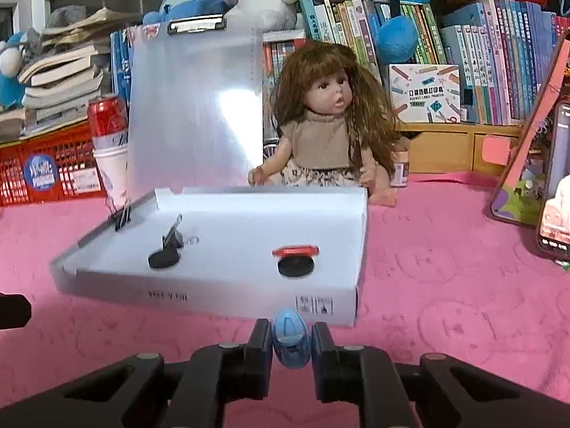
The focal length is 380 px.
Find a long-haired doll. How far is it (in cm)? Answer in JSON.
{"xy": [335, 119], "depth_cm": 50.3}
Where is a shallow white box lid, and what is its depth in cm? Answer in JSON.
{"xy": [243, 241], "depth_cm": 40.9}
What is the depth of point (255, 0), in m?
0.572
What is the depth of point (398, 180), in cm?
54.7
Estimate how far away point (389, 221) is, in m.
0.443
